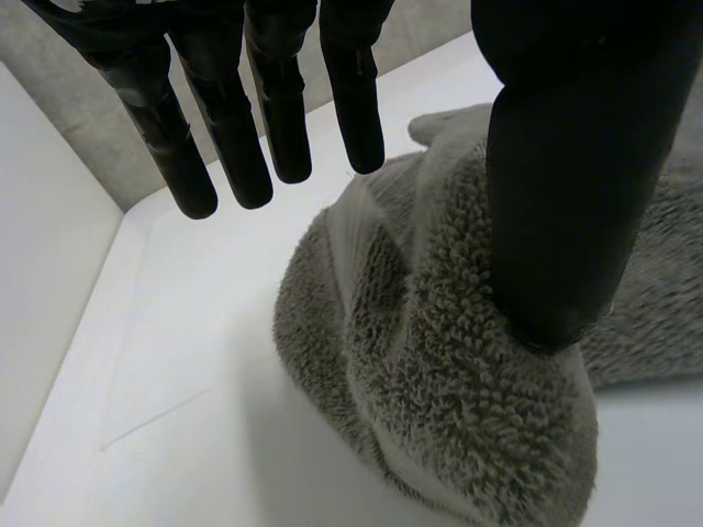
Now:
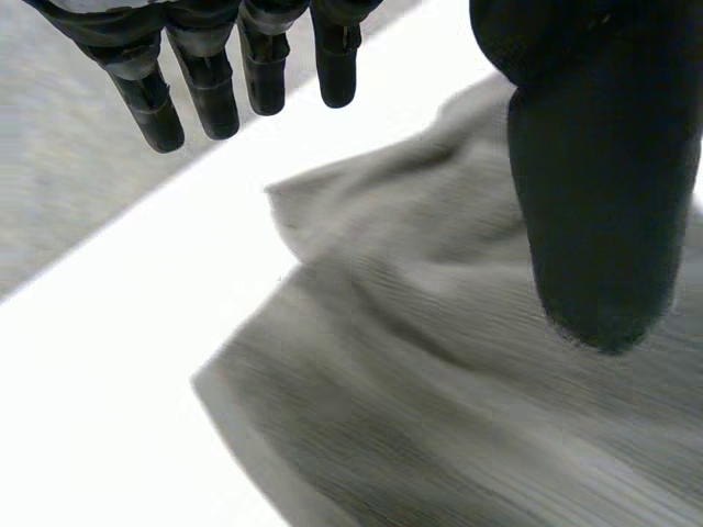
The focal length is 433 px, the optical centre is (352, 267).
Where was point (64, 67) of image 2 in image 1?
out of view
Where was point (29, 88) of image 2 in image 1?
out of view
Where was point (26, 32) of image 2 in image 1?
out of view
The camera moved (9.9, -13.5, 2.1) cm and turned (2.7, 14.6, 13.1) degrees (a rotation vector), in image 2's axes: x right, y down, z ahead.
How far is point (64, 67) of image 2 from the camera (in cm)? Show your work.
Same point in image 1: out of view, so can't triangulate
Depth by eye: about 58.3 cm
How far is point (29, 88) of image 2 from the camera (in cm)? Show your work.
Same point in image 1: out of view, so can't triangulate
Depth by eye: about 56.8 cm
